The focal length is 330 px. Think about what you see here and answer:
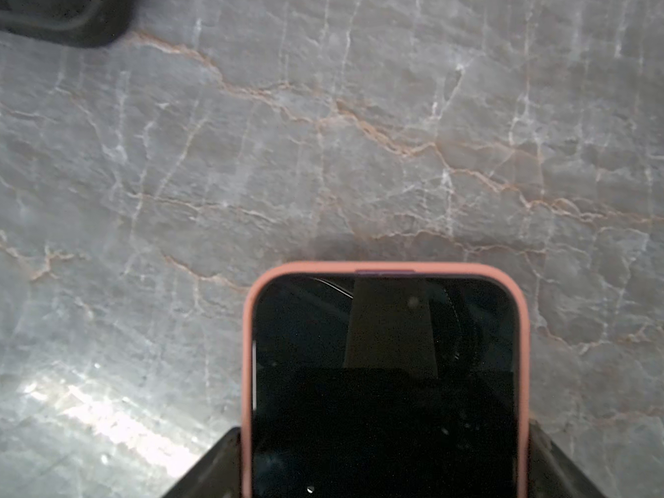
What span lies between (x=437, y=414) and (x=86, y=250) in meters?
0.108

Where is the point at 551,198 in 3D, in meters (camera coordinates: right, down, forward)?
(0.066, -0.014, 0.093)

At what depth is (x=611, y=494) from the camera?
89 millimetres

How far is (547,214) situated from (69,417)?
0.493ft

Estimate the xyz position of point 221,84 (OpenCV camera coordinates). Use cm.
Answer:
(-3.1, -4.5, 10.5)

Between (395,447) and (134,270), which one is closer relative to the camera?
(395,447)

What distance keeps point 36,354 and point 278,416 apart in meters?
0.074

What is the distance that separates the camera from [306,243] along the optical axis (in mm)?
102

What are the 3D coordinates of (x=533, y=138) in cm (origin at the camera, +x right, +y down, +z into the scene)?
(6.1, -3.1, 9.4)

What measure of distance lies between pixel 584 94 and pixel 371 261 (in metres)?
0.080

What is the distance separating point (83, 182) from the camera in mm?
110

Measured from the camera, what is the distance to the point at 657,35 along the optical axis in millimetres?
90

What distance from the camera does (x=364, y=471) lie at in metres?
0.086

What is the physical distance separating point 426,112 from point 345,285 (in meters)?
0.054

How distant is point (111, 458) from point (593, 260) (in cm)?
15.2

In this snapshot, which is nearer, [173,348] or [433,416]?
[433,416]

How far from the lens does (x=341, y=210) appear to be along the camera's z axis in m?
0.101

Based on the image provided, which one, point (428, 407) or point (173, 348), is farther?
point (173, 348)

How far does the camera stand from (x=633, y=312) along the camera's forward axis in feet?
0.293

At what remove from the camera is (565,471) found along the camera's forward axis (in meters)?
0.068

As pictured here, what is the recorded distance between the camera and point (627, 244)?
9.0 cm
